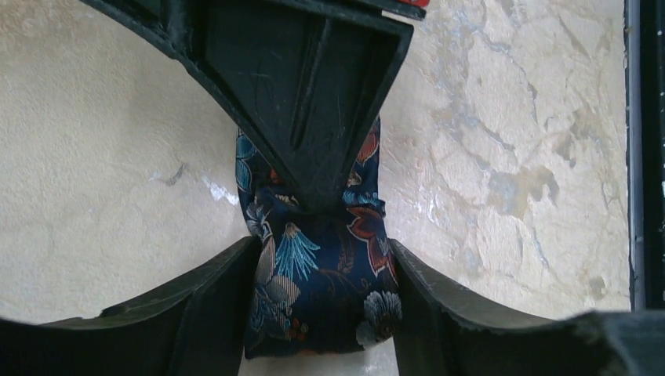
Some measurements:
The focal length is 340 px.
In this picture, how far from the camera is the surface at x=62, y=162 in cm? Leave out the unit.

14.3

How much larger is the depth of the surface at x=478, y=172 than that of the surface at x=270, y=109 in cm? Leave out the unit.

8.0

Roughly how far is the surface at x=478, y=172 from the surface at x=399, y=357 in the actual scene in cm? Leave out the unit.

11.5

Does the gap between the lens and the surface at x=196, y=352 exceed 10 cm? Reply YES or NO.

NO

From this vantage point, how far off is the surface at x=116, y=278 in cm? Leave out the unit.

14.0

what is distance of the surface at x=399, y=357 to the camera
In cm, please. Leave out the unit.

11.4

